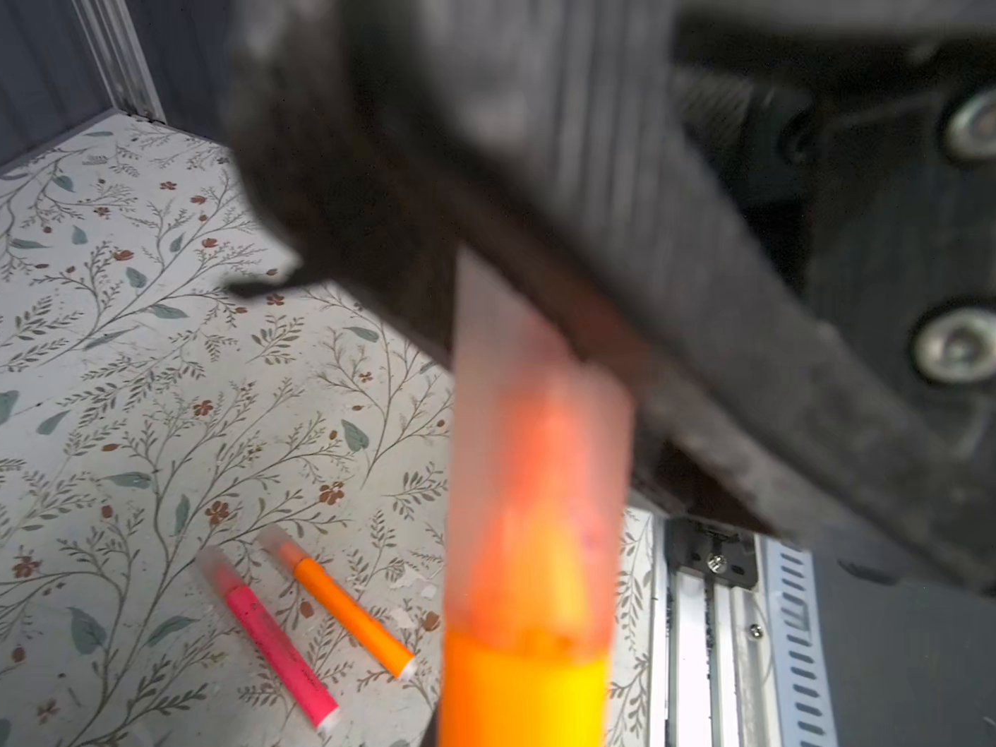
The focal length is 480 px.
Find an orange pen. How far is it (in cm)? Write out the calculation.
Position in the image: (389, 651)
Edge pixels: (263, 529), (412, 674)
Apparent span = √((412 − 263)² + (674 − 529)²) = 208 px
Real span ≈ 13.5 cm
Distance from the camera = focal length × real span ÷ apparent span = 480 × 13.5 ÷ 208 = 31.2 cm
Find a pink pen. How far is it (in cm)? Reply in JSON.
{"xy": [257, 622], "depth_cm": 28.6}
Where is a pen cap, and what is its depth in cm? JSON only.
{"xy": [285, 551], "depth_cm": 31.5}
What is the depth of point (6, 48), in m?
0.496
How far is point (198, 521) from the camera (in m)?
0.327
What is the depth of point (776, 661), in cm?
33.9
